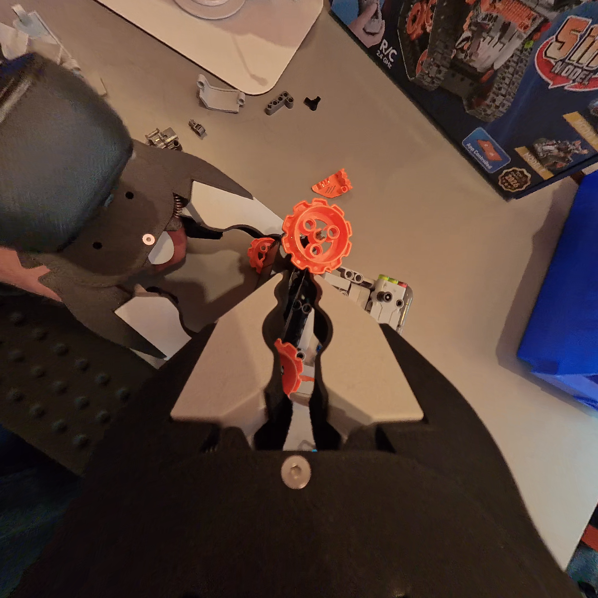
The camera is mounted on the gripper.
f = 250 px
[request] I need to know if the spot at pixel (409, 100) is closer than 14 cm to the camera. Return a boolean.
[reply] false
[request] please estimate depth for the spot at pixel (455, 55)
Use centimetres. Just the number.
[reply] 24.7
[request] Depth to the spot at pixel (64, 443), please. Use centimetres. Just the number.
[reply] 20.8
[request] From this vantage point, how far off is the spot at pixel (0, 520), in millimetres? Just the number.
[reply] 175
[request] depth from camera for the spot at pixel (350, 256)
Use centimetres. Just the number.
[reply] 28.1
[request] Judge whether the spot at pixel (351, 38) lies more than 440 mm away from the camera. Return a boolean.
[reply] false
